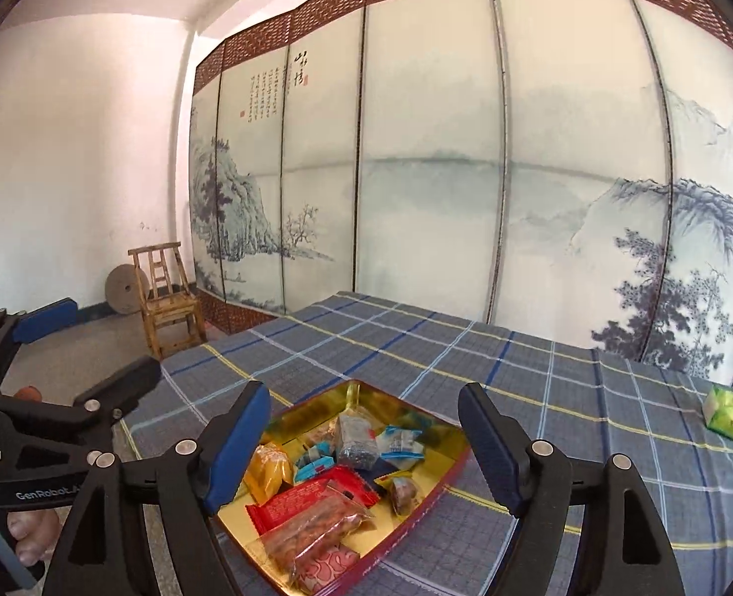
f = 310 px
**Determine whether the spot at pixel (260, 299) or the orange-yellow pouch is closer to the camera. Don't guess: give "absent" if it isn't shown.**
the orange-yellow pouch

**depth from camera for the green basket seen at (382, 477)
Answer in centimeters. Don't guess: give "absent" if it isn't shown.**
absent

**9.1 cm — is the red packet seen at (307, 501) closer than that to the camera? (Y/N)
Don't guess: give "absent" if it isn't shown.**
N

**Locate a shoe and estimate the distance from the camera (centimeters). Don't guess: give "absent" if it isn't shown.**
absent

